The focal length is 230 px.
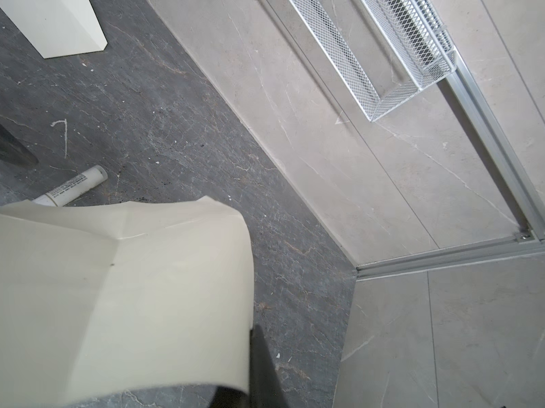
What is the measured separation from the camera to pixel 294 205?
681mm

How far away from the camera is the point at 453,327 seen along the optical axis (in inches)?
21.94

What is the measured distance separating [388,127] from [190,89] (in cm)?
48.5

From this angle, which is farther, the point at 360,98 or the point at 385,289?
the point at 385,289

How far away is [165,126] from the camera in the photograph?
47.8 centimetres

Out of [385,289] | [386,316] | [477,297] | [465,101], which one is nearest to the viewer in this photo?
[465,101]

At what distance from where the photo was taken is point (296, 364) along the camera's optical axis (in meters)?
0.498

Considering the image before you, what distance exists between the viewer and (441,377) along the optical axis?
50.5 cm

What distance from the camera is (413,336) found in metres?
0.594

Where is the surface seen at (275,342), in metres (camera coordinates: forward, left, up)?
(0.482, -0.003, -0.273)

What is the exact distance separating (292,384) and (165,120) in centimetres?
58.7

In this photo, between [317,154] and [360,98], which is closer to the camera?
[360,98]

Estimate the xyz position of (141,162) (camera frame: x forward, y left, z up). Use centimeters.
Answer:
(41.4, 25.2, 7.5)

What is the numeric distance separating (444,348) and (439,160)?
38.6 cm

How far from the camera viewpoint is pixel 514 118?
1.545ft

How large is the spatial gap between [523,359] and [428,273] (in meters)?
0.240

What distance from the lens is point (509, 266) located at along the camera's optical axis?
1.907 feet

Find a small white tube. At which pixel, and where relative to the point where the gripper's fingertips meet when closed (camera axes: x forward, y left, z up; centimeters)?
(76, 187), offset (21.7, 27.9, 7.3)
